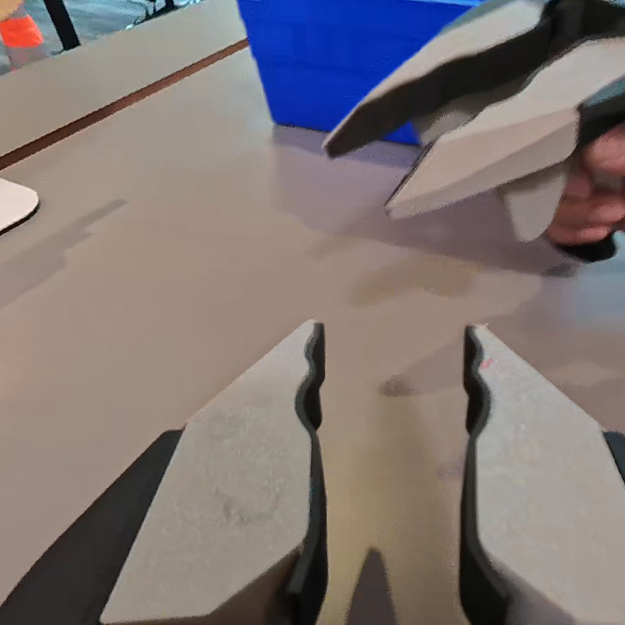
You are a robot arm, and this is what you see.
Measured from the camera, the grey table seen at 185,305 is 302 mm away.
Going straight from the grey table seen at 185,305 to the blue bin seen at 348,32 covers 231 mm.
In terms of distance to the camera, between pixel 354,326 and the blue bin seen at 348,32 the larger belongs to the blue bin seen at 348,32.
The z-distance from the camera to pixel 282,228 is 352 mm.
Of pixel 19,103 and pixel 491,512, the one in front from the camera's view is pixel 491,512.
